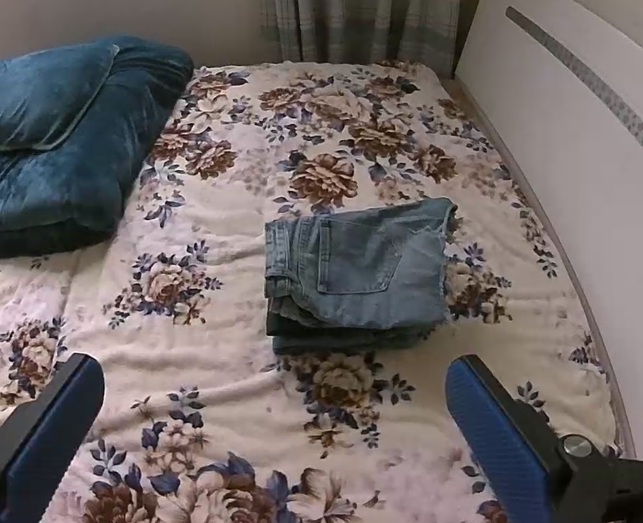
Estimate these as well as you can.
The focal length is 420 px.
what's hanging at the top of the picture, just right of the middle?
a curtain
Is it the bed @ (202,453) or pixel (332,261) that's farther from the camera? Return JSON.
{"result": "pixel (332,261)"}
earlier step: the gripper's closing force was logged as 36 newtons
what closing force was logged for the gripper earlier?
the closing force was logged as 36 newtons.
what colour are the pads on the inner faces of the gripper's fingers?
blue
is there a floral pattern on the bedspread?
yes, there is
